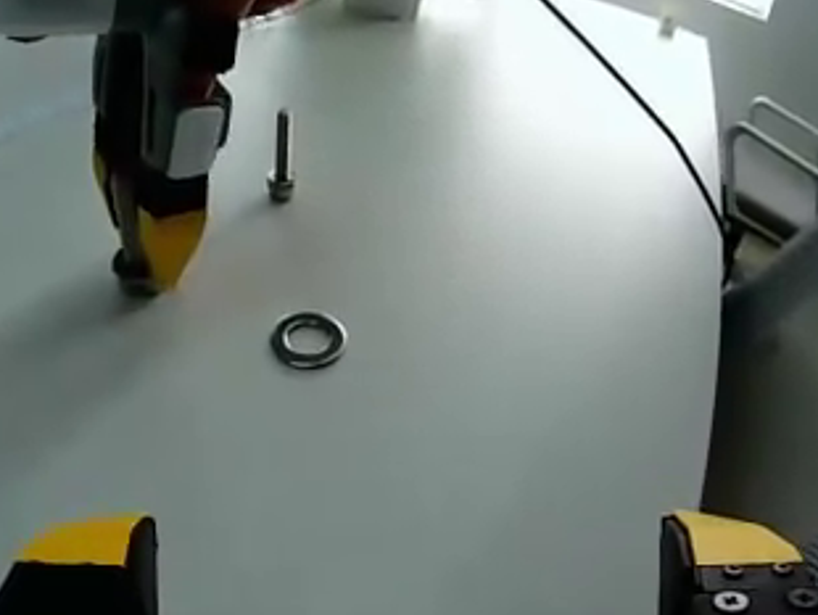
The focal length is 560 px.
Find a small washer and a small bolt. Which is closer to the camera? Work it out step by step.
Small washer: pixel (312, 320), depth: about 27.7 cm
Small bolt: pixel (283, 183), depth: about 36.2 cm
Comparison: 27.7 < 36.2
Answer: small washer
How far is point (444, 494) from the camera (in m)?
0.21
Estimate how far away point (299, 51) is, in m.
0.65
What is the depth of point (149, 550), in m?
0.09
